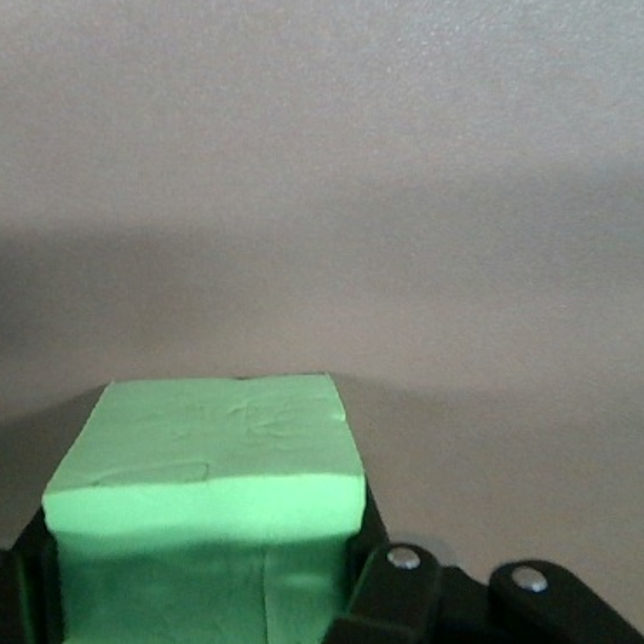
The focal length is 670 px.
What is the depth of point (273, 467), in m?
0.125
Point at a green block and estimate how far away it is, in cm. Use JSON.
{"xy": [203, 502], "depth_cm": 12.2}
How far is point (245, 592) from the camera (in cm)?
12.4
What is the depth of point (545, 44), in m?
0.164
